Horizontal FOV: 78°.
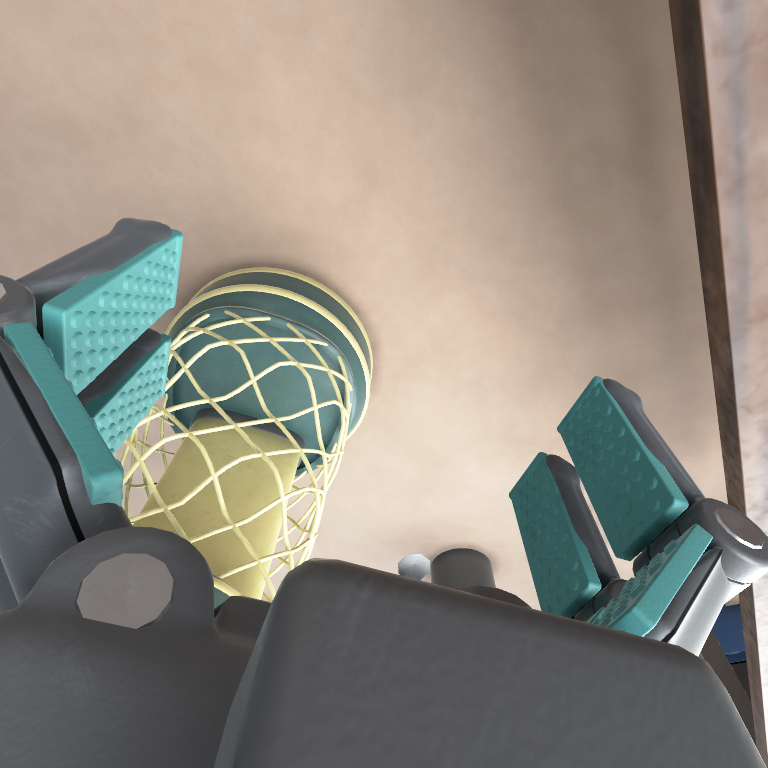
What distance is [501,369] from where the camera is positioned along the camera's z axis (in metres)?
1.40

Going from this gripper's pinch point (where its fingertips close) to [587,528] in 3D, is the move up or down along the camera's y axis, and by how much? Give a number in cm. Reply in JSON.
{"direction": "down", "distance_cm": 3.8}

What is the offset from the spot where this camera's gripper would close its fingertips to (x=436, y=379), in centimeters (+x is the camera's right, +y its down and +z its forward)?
(16.2, -1.3, 129.7)

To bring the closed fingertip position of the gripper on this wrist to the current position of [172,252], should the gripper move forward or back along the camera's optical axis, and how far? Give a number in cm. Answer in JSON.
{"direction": "back", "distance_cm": 2.5}

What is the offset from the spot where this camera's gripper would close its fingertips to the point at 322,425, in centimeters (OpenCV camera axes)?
(-16.1, 11.1, 113.1)

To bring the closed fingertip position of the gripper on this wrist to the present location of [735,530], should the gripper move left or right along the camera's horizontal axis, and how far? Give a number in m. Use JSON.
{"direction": "right", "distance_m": 0.070}

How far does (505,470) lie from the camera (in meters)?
1.63

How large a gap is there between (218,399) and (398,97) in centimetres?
75.0

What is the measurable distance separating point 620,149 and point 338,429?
3.082 feet

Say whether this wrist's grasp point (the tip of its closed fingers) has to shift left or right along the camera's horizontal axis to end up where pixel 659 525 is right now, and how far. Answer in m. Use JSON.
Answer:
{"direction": "right", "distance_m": 0.060}

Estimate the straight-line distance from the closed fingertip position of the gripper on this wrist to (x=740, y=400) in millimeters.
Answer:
590

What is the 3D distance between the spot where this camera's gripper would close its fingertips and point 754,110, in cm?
46.2

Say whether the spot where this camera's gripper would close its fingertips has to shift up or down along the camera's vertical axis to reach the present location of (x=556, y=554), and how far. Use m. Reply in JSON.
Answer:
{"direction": "down", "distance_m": 0.045}

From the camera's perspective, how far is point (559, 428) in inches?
5.48

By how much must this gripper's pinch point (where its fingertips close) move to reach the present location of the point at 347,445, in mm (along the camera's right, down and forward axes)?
(-119, 206, 1457)

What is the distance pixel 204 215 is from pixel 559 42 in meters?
0.88

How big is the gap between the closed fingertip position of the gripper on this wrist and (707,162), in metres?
0.46

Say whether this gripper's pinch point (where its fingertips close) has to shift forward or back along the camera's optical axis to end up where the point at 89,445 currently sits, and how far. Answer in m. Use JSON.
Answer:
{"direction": "back", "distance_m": 0.078}

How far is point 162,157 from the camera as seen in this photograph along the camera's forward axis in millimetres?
1118

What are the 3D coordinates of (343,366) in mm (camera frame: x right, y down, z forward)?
(-96, -42, 1127)
